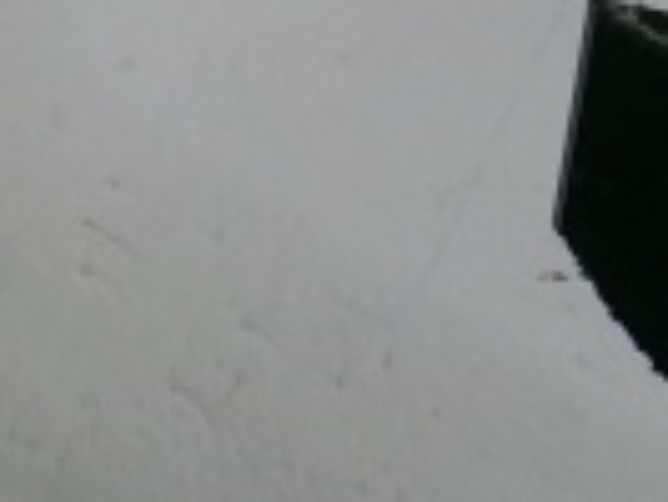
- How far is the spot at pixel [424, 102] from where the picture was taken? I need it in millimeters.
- approximately 250 mm
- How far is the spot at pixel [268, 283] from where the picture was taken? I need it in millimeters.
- approximately 220 mm
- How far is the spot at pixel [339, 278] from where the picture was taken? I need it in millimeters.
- approximately 224 mm
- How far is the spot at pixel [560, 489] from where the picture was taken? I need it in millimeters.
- approximately 211 mm
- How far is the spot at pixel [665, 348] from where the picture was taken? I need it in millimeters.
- approximately 104 mm
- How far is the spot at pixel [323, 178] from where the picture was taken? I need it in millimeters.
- approximately 235 mm
